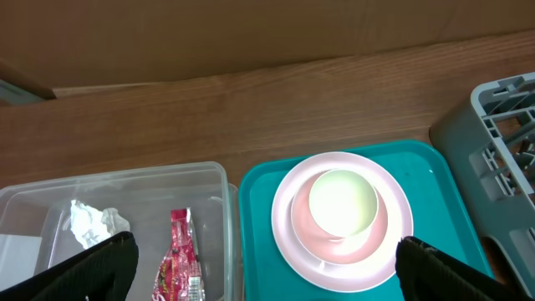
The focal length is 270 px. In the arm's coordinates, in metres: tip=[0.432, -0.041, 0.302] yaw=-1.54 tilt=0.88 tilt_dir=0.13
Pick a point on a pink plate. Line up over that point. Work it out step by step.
Pink plate: at (355, 277)
Going straight down, the gripper lands at: (291, 264)
Gap right in the picture: about 0.081 m
Gap up in the picture: about -0.014 m
Picture right, in the arm's axes = (cos(yaw), sin(yaw)) = (cos(-1.54), sin(-1.54)) = (0.031, -1.000)
Picture up, in the arm's axes = (-sin(yaw), cos(yaw)) = (1.000, 0.031)
Move = gap right * picture right + gap up * picture up = 0.081 * (0.031, -1.000) + (-0.014) * (1.000, 0.031) = (-0.011, -0.081) m
New position = tip + move = (0.432, -0.041) + (-0.011, -0.081) = (0.421, -0.122) m
Distance to move = sqrt((-0.011)^2 + (-0.081)^2) = 0.082 m
Lined up before the move (within 0.02 m)? 0.082 >= 0.02, so no
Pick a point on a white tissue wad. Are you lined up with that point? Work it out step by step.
White tissue wad: at (95, 225)
Going straight down, the gripper lands at: (291, 264)
Gap right in the picture: about -0.259 m
Gap up in the picture: about 0.045 m
Picture right, in the arm's axes = (cos(yaw), sin(yaw)) = (cos(-1.54), sin(-1.54)) = (0.031, -1.000)
Picture up, in the arm's axes = (-sin(yaw), cos(yaw)) = (1.000, 0.031)
Move = gap right * picture right + gap up * picture up = -0.259 * (0.031, -1.000) + 0.045 * (1.000, 0.031) = (0.037, 0.260) m
New position = tip + move = (0.432, -0.041) + (0.037, 0.260) = (0.469, 0.219) m
Distance to move = sqrt(0.037^2 + 0.260^2) = 0.263 m
Lined up (within 0.02 m)? 0.263 >= 0.02, so no
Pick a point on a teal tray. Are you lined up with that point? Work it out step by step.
Teal tray: at (411, 160)
Going straight down, the gripper lands at: (291, 264)
Gap right in the picture: about 0.182 m
Gap up in the picture: about 0.145 m
Picture right, in the arm's axes = (cos(yaw), sin(yaw)) = (cos(-1.54), sin(-1.54)) = (0.031, -1.000)
Picture up, in the arm's axes = (-sin(yaw), cos(yaw)) = (1.000, 0.031)
Move = gap right * picture right + gap up * picture up = 0.182 * (0.031, -1.000) + 0.145 * (1.000, 0.031) = (0.151, -0.178) m
New position = tip + move = (0.432, -0.041) + (0.151, -0.178) = (0.583, -0.219) m
Distance to move = sqrt(0.151^2 + (-0.178)^2) = 0.233 m
Lined up (within 0.02 m)? 0.233 >= 0.02, so no
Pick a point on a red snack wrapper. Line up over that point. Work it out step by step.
Red snack wrapper: at (179, 285)
Going straight down, the gripper lands at: (291, 264)
Gap right in the picture: about -0.149 m
Gap up in the picture: about -0.026 m
Picture right, in the arm's axes = (cos(yaw), sin(yaw)) = (cos(-1.54), sin(-1.54)) = (0.031, -1.000)
Picture up, in the arm's axes = (-sin(yaw), cos(yaw)) = (1.000, 0.031)
Move = gap right * picture right + gap up * picture up = -0.149 * (0.031, -1.000) + (-0.026) * (1.000, 0.031) = (-0.031, 0.148) m
New position = tip + move = (0.432, -0.041) + (-0.031, 0.148) = (0.401, 0.107) m
Distance to move = sqrt((-0.031)^2 + 0.148^2) = 0.151 m
Lined up before the move (within 0.02 m)? 0.151 >= 0.02, so no
